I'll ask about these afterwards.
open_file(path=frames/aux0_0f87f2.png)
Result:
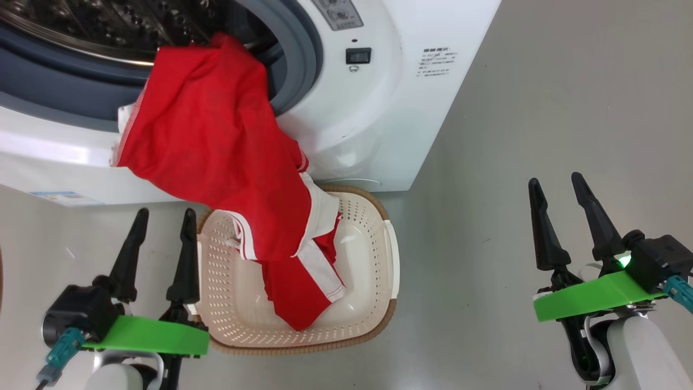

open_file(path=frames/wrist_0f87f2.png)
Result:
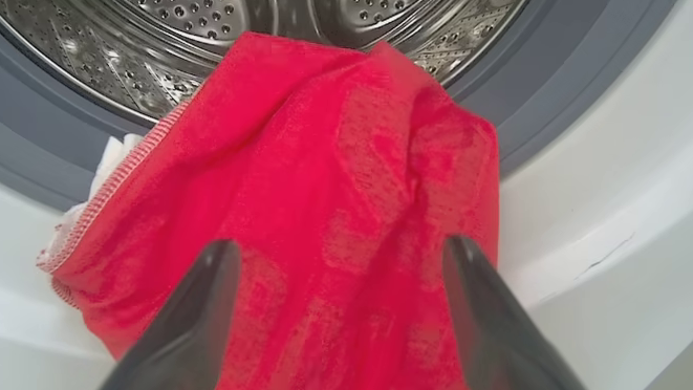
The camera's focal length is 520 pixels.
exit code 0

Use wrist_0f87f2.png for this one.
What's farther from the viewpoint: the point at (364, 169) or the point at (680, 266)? the point at (680, 266)
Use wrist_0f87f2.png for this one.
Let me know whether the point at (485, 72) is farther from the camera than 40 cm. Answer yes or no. no
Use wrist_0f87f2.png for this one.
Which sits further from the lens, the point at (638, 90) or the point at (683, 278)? the point at (683, 278)
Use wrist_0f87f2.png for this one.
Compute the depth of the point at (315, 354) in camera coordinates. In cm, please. 23.9 cm
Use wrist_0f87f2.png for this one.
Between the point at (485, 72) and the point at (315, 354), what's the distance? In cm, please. 16.6 cm
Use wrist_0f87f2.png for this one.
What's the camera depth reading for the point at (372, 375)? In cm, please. 25.1 cm
